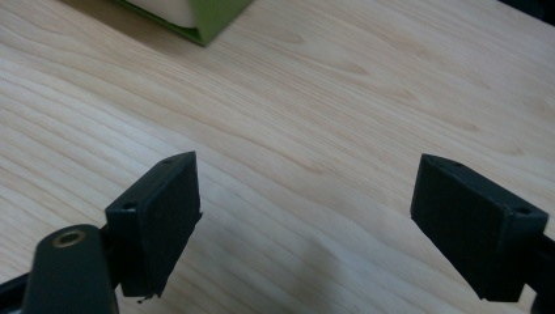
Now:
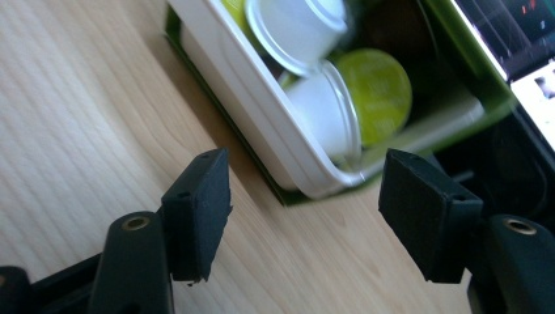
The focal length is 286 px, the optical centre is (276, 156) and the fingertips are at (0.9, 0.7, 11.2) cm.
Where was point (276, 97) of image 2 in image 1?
out of view
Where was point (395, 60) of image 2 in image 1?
out of view
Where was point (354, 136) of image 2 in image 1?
out of view
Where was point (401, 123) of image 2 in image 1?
out of view
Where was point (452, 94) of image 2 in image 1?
out of view
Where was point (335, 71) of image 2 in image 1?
out of view
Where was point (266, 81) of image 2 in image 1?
out of view
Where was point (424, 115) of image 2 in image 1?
out of view
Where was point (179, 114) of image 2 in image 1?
[50, 11]
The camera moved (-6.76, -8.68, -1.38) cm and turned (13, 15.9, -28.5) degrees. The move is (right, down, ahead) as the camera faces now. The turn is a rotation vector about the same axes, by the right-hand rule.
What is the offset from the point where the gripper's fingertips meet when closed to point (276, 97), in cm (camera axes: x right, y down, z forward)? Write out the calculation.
In image 1: out of view, so can't triangulate
Depth ≈ 12.0 cm
Right of the camera = (x - centre x) · depth / focal length = (276 - 276) · 12.0 / 286 = 0.0 cm
Down from the camera = (y - centre y) · depth / focal length = (97 - 156) · 12.0 / 286 = -2.5 cm
Offset = (right, down, depth) - fingertips = (0.0, -2.5, 12.0) - (0.9, 0.7, 11.2) = (-0.9, -3.2, 0.8) cm
Would the fingertips close on that exact spot? no
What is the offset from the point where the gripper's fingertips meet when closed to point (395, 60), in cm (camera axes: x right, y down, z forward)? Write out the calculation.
In image 1: out of view, so can't triangulate
Depth ≈ 13.4 cm
Right of the camera = (x - centre x) · depth / focal length = (395 - 276) · 13.4 / 286 = 5.6 cm
Down from the camera = (y - centre y) · depth / focal length = (60 - 156) · 13.4 / 286 = -4.5 cm
Offset = (right, down, depth) - fingertips = (5.6, -4.5, 13.4) - (0.9, 0.7, 11.2) = (4.7, -5.2, 2.2) cm
Would the fingertips close on that exact spot? no
